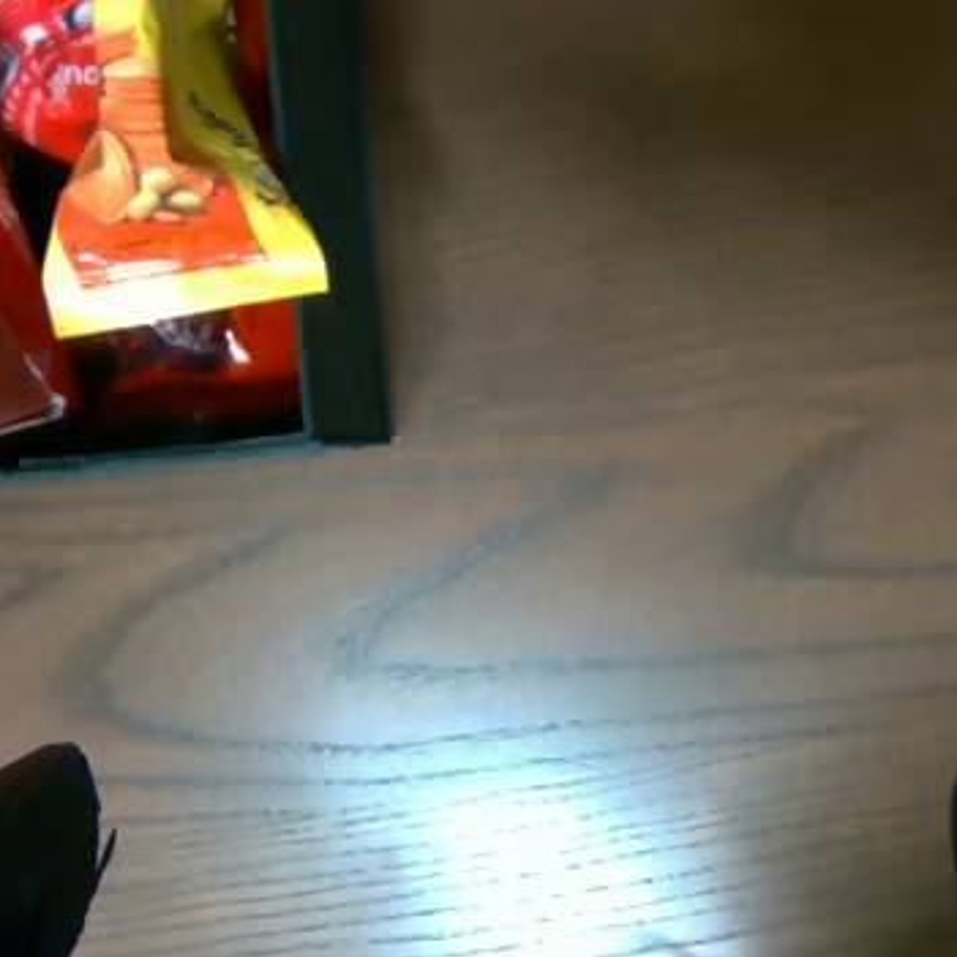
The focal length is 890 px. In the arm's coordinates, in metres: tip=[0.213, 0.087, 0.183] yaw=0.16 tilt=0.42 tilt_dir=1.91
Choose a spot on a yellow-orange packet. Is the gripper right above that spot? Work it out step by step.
Yellow-orange packet: at (178, 241)
Spot straight below the gripper: (564, 585)
Error right in the image ≈ -0.082 m
Error up in the image ≈ 0.087 m
Image right, in the arm's axes = (cos(yaw), sin(yaw)) = (cos(0.16), sin(0.16)) = (0.987, 0.159)
Image up, in the arm's axes = (-sin(yaw), cos(yaw)) = (-0.159, 0.987)
Move = error right × image right + error up × image up = -0.082 × (0.987, 0.159) + 0.087 × (-0.159, 0.987) = (-0.095, 0.073) m
Goal = tip + move = (0.213, 0.087) + (-0.095, 0.073) = (0.118, 0.160) m
Length of the move = √((-0.095)² + 0.073²) = 0.120 m
Lined up (within 0.02 m)? 0.120 ≥ 0.02, so no
